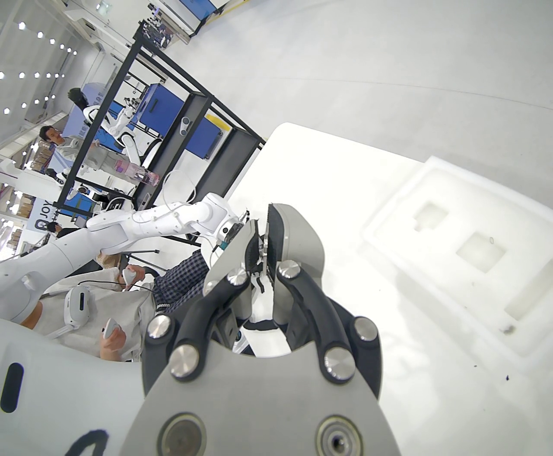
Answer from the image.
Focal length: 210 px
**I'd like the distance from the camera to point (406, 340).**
Maybe 34.6 centimeters.

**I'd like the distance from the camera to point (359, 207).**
Maybe 47.8 centimeters.

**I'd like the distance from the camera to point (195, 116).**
Maybe 102.0 centimeters.

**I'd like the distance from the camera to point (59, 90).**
Maybe 432.3 centimeters.

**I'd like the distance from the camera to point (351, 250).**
Maybe 46.0 centimeters.

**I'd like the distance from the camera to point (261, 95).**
Maybe 210.1 centimeters.

